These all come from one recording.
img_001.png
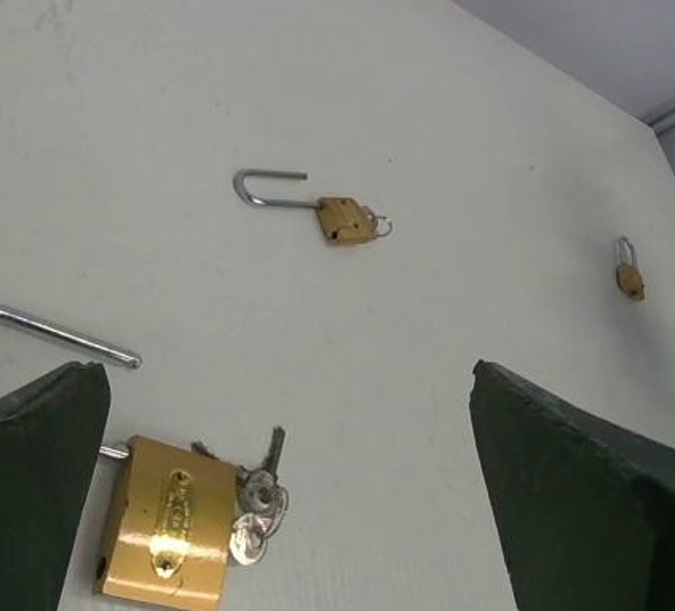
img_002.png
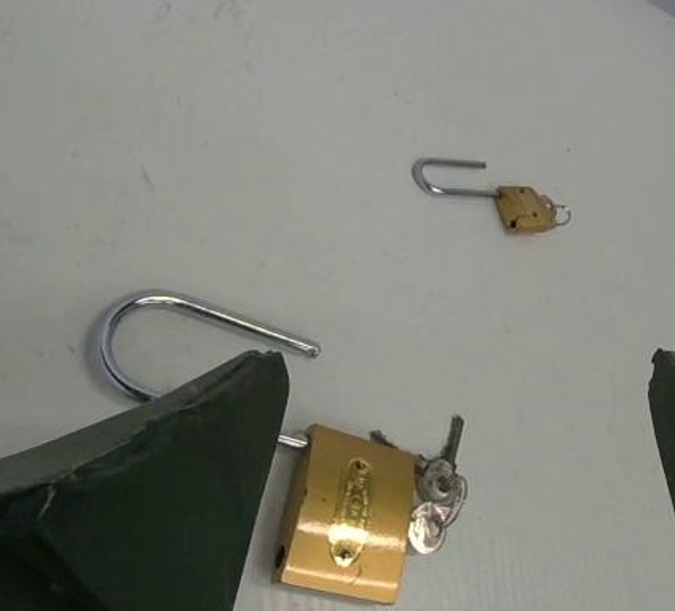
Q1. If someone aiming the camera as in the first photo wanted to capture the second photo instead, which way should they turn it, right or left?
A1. Left

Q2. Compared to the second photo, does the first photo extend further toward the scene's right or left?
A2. Right

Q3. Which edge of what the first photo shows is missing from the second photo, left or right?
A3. Right

